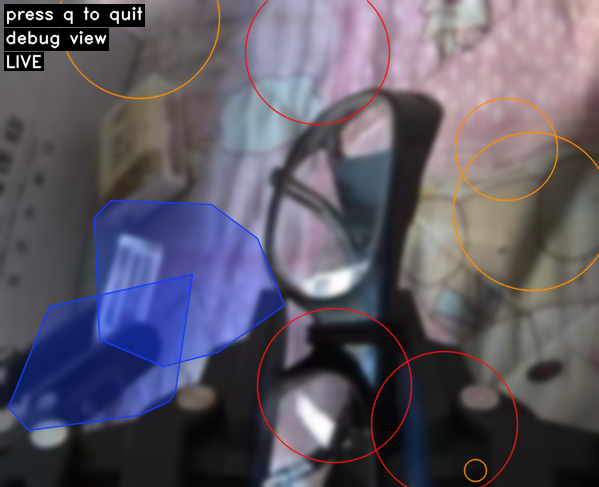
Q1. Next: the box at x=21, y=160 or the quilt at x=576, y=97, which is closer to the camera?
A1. the quilt

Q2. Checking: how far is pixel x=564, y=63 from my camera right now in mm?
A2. 158 millimetres

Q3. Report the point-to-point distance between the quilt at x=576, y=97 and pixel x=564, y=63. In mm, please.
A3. 17 millimetres

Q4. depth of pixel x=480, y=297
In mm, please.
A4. 159 millimetres

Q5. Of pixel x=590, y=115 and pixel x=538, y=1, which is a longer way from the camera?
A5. pixel x=538, y=1

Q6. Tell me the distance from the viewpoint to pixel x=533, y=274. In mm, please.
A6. 151 millimetres

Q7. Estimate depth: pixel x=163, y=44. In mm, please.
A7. 320 millimetres

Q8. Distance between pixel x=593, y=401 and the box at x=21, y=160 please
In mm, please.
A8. 305 millimetres

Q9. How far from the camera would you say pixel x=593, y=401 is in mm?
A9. 127 millimetres

